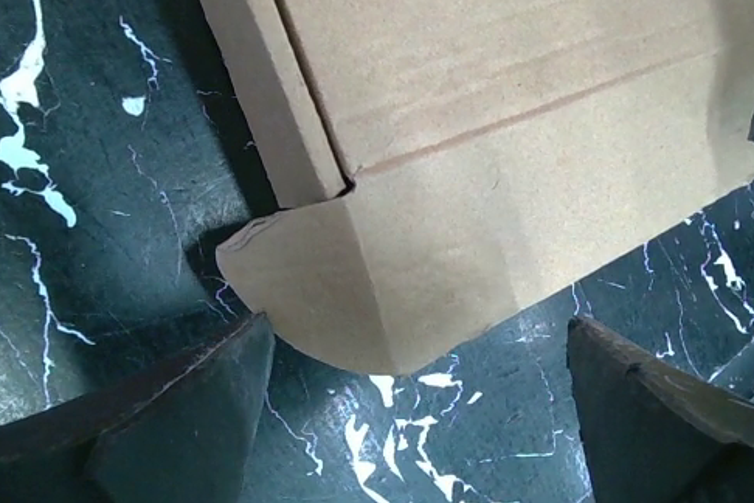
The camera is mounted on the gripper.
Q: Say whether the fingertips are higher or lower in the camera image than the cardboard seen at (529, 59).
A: lower
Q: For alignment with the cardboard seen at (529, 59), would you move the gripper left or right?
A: right
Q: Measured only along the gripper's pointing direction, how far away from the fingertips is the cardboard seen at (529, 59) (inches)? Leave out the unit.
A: 2.3
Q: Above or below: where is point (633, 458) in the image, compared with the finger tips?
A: below
